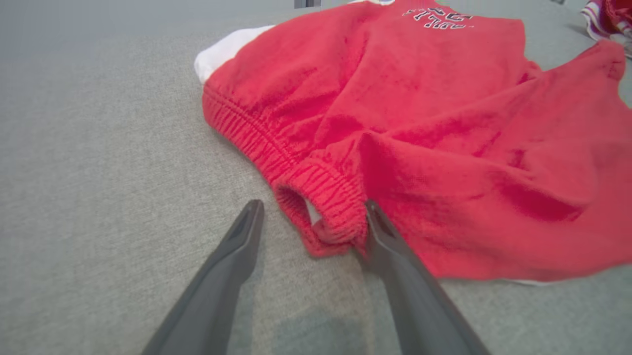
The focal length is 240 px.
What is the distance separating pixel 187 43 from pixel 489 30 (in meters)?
0.239

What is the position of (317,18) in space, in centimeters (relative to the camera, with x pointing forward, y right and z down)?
(15.2, 0.1, -9.8)

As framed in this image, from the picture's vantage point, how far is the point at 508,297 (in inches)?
3.87

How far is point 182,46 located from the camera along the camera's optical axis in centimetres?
19.8

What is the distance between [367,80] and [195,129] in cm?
10.0

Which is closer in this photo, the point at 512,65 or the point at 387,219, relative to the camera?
the point at 387,219

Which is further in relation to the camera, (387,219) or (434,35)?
(434,35)

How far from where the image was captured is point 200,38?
0.690 ft

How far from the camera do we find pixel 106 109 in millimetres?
147

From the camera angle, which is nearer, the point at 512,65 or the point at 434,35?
the point at 512,65

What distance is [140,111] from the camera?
0.481 ft

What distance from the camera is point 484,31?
0.601 feet

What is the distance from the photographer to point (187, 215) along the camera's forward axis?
0.352ft

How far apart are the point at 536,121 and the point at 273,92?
0.490ft

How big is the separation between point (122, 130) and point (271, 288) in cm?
12.4

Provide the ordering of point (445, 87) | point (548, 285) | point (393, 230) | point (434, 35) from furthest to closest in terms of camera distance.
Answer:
point (434, 35), point (445, 87), point (548, 285), point (393, 230)

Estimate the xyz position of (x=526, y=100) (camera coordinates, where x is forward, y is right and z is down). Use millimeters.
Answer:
(138, 121, -45)

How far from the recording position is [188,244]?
0.100 m

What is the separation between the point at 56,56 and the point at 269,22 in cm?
18.2

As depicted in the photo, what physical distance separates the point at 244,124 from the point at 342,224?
70mm

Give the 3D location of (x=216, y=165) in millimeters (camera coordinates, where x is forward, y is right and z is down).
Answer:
(124, -51, -6)

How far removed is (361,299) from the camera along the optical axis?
0.093 m

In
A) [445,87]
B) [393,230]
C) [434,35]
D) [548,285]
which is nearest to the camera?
[393,230]
